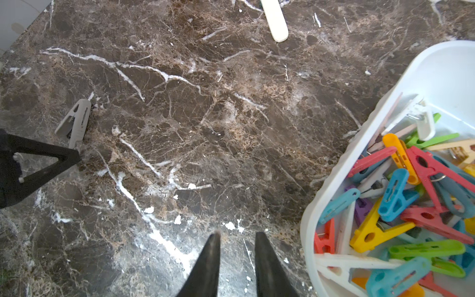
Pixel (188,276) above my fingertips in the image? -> No.
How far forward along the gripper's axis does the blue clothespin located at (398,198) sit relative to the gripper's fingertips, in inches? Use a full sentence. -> Counting only the direction the gripper points, the blue clothespin located at (398,198) is ahead of the jaw tips by 2.2 in.
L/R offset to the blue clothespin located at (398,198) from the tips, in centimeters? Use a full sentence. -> Laterally, the blue clothespin located at (398,198) lies away from the gripper tips by 14.8 cm right.
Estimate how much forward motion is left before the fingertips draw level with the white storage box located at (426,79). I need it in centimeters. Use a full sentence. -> Along the gripper's pointing direction, the white storage box located at (426,79) lies ahead of the fingertips by 12.9 cm.
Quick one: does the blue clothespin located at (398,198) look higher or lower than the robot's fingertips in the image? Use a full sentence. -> The blue clothespin located at (398,198) is higher in the image.
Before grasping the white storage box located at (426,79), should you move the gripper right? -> Yes
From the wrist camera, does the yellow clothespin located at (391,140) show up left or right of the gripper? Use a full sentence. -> Aligning the TCP with the yellow clothespin located at (391,140) requires a shift to the right.
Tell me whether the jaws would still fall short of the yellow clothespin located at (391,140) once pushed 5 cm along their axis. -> Yes
